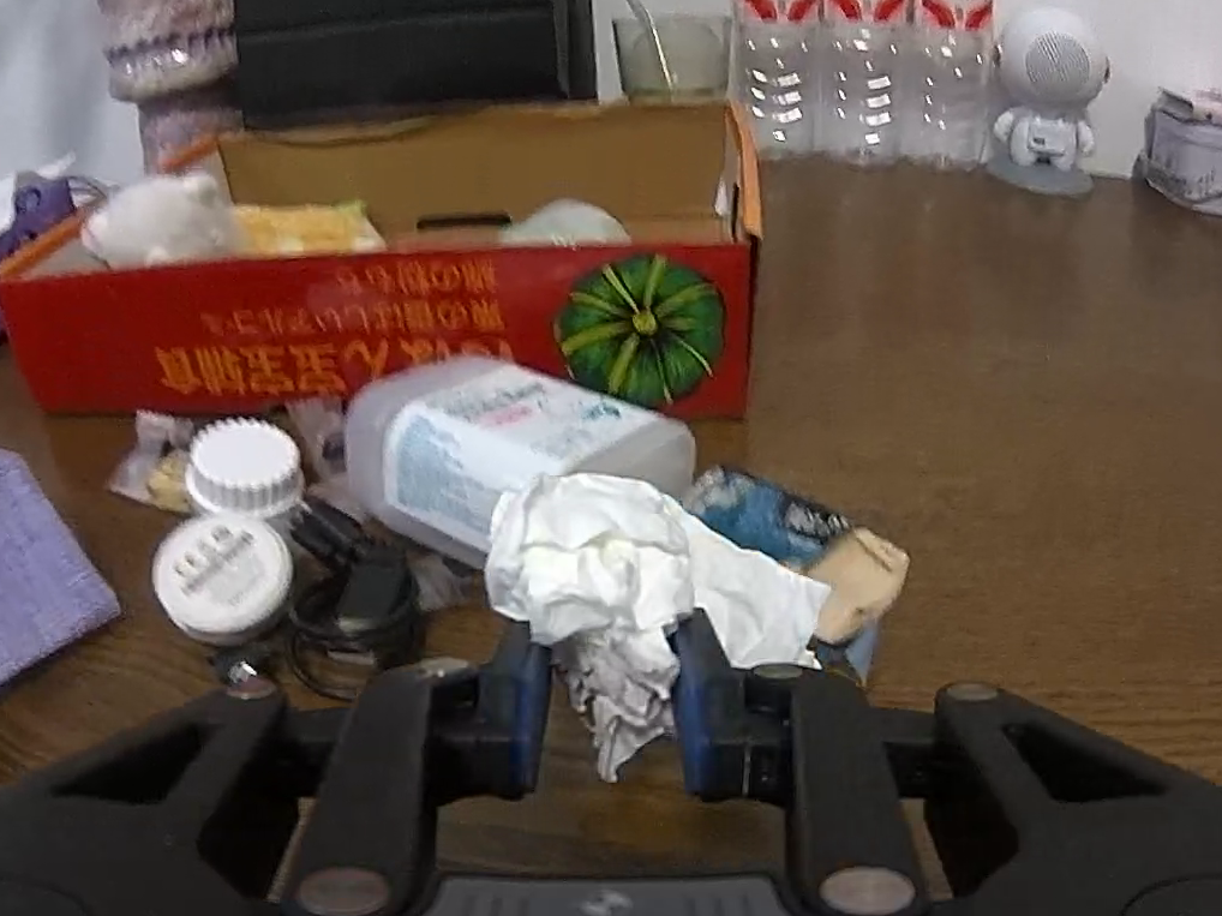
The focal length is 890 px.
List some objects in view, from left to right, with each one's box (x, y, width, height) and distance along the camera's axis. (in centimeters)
- white round container: [152, 514, 140, 132], 23.1 cm
- white round container: [185, 419, 119, 113], 27.9 cm
- clear plastic bottle: [346, 357, 350, 208], 23.4 cm
- blue snack packet: [683, 467, 196, 216], 23.4 cm
- white robot figurine: [989, 8, 120, 185], 52.6 cm

